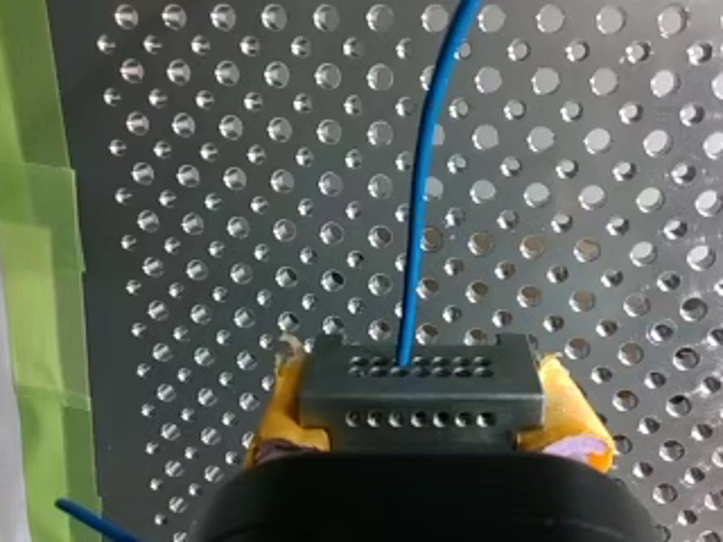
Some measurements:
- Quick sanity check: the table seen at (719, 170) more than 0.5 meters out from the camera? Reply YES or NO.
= NO.
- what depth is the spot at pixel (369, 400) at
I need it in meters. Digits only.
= 0.123
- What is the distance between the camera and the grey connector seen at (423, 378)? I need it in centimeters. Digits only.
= 12.7
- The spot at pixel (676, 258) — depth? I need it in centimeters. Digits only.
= 24.4
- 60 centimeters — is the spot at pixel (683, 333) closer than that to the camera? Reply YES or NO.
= YES.
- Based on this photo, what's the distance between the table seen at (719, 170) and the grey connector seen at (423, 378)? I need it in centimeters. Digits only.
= 16.4
